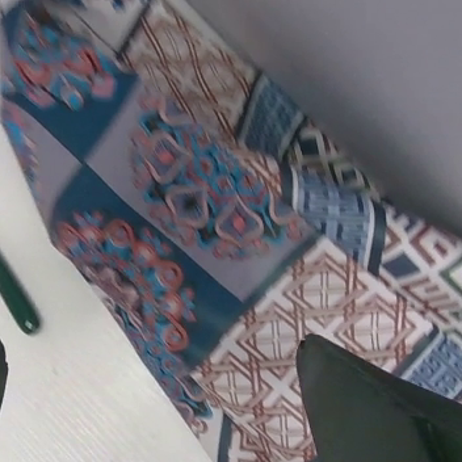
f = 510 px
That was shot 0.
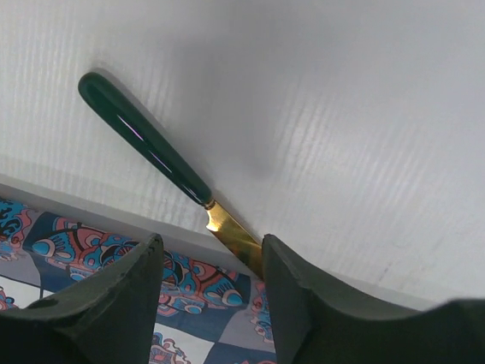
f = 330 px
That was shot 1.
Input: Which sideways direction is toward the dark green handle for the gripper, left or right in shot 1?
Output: left
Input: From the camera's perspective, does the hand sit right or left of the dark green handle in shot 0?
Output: right
